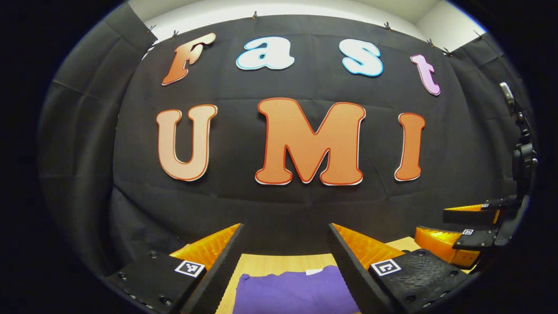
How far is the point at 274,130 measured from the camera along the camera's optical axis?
537mm

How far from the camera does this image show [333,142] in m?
0.53

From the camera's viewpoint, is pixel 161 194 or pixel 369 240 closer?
pixel 369 240

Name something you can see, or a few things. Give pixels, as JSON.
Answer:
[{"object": "purple garment", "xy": [291, 295]}]

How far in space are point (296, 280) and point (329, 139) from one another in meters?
0.58

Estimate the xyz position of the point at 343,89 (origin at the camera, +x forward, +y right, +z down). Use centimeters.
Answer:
(52.8, 23.2, -27.7)

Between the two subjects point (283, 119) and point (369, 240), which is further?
point (283, 119)

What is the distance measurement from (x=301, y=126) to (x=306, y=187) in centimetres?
23.4

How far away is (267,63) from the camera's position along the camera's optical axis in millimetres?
544

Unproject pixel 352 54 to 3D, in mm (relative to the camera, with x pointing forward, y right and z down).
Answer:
(522, 300, -481)

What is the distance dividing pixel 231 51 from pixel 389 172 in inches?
33.54

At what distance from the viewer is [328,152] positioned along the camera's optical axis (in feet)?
1.76

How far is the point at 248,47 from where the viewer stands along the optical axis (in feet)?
1.81

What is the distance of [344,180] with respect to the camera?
1.785 feet

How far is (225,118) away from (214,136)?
3.20 inches

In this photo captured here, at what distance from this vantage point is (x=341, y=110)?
52.5 centimetres

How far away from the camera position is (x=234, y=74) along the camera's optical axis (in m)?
0.55
